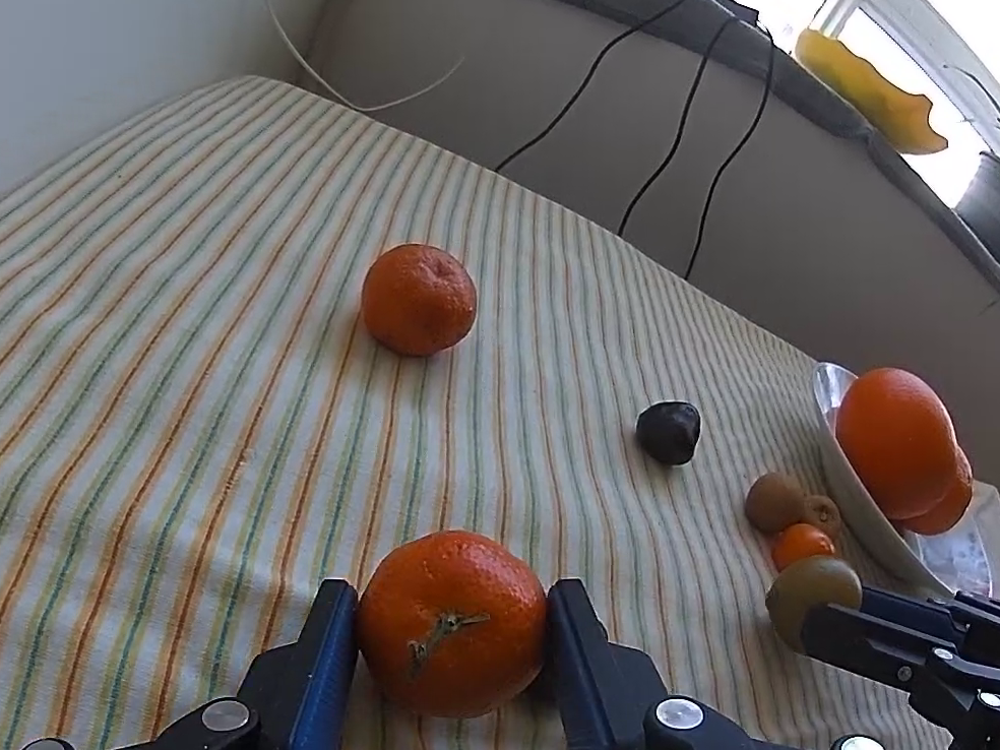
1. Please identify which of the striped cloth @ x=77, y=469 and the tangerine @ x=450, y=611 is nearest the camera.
the tangerine
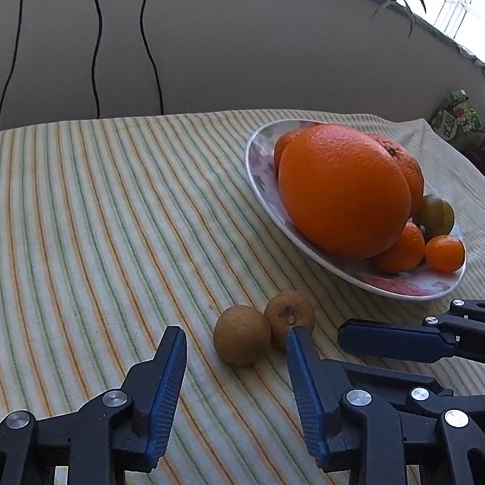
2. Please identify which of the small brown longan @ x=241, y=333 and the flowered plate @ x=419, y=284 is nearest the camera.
the small brown longan
